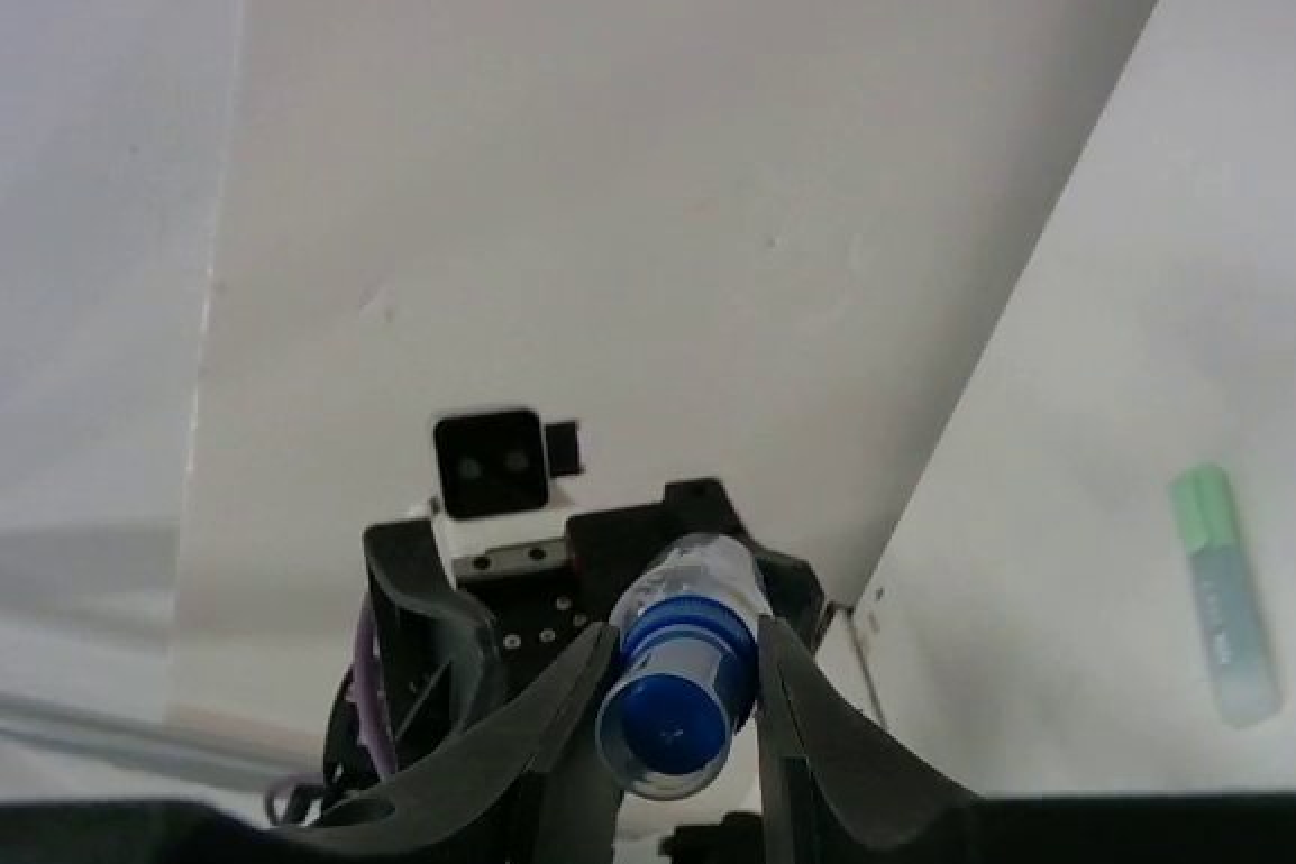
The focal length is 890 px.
the green highlighter at pixel column 1236, row 638 width:
2.2 centimetres
the green highlighter at pixel column 1236, row 638 camera distance:
35.3 centimetres
